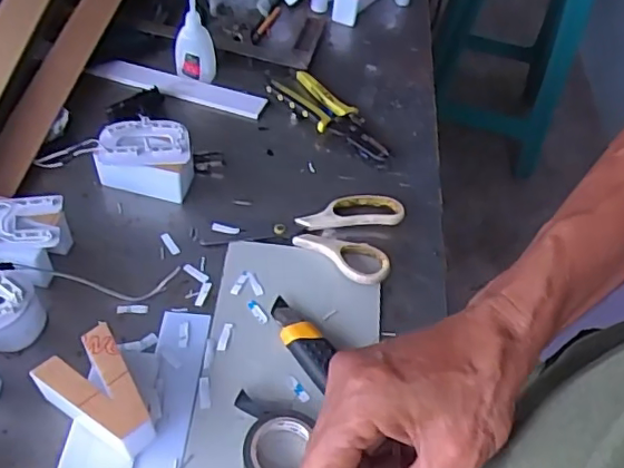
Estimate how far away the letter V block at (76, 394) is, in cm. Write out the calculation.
Opposite edges: (60, 358), (131, 458)
True size across the view: about 8.7 cm
Size in pixels = sqrt((131 - 60)^2 + (458 - 358)^2) = 123 px
Focal length: about 620 px
Depth = focal length * true size / size in pixels = 620 * 8.7 / 123 = 43.9 cm
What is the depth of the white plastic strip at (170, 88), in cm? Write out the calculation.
Opposite edges: (95, 65), (262, 110)
True size across the view: about 19.3 cm
Size in pixels = sqrt((262 - 95)^2 + (110 - 65)^2) = 173 px
Depth = focal length * true size / size in pixels = 620 * 19.3 / 173 = 69.2 cm
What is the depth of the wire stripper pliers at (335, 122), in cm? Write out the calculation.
Opposite edges: (271, 77), (387, 162)
True size across the view: about 15.8 cm
Size in pixels = sqrt((387 - 271)^2 + (162 - 77)^2) = 144 px
Depth = focal length * true size / size in pixels = 620 * 15.8 / 144 = 68.0 cm
